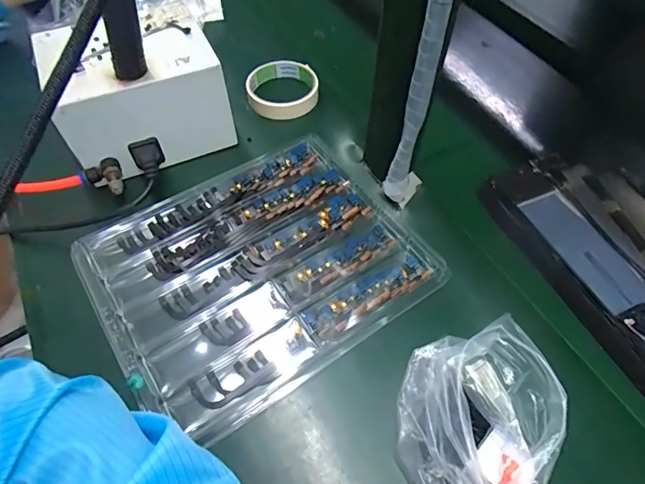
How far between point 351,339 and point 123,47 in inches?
12.66

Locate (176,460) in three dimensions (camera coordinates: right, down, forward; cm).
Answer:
(-9.2, 13.7, 27.3)

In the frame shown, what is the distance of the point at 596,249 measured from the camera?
401 millimetres

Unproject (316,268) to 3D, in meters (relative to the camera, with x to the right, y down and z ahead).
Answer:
(-0.006, 0.024, 0.404)

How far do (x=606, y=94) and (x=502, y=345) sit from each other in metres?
0.786

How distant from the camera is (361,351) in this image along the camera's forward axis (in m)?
0.362

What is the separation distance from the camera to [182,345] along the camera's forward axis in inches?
14.24

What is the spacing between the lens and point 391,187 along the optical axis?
0.429 metres

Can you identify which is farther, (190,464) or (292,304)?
(292,304)

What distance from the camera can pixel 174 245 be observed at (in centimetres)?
40.6

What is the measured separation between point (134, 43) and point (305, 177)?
196 millimetres

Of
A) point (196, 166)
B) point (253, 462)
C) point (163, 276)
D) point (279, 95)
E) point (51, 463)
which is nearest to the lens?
point (51, 463)

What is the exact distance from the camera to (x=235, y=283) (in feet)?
1.272

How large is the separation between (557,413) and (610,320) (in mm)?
128

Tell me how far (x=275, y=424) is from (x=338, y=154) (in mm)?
286

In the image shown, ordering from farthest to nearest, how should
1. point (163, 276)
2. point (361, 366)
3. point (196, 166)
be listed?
point (196, 166), point (163, 276), point (361, 366)

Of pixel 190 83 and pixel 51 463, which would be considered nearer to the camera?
pixel 51 463

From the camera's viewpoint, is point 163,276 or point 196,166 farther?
point 196,166

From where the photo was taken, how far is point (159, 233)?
1.363 feet

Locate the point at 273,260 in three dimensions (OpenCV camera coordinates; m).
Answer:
(-0.046, 0.017, 0.400)

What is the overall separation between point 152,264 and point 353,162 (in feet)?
0.757

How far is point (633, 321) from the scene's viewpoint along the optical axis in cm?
35.7

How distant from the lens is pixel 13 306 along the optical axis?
0.717m
